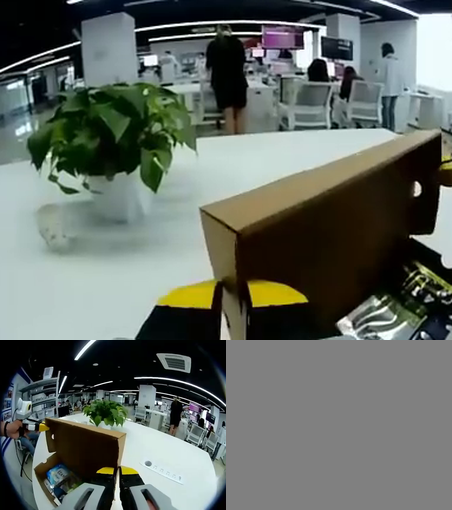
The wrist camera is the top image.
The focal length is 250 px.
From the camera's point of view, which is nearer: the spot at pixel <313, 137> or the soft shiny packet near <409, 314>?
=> The soft shiny packet near <409, 314>, I think.
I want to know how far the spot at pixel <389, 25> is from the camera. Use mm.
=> 4626 millimeters, roughly.
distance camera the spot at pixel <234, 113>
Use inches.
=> The depth is 115.7 inches.
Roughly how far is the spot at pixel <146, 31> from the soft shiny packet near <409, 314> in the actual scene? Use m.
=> It's about 6.471 meters.
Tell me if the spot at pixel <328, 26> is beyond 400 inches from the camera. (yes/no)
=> No.
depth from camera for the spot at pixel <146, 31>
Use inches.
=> It's roughly 203.4 inches from the lens.
